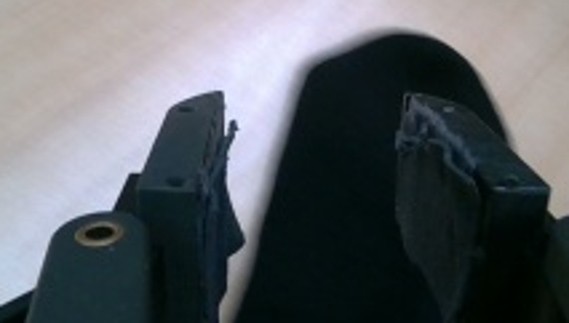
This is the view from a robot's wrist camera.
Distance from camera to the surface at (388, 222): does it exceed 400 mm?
nope
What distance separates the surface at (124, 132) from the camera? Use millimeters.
~164 mm
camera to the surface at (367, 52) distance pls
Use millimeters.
~188 mm
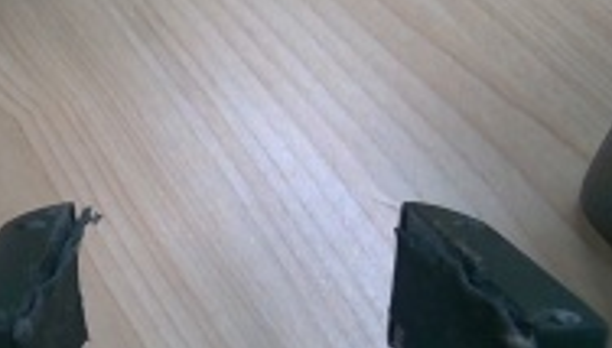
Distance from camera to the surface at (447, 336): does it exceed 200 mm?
nope
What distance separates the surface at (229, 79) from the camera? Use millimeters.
~204 mm
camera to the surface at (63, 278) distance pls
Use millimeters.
~85 mm
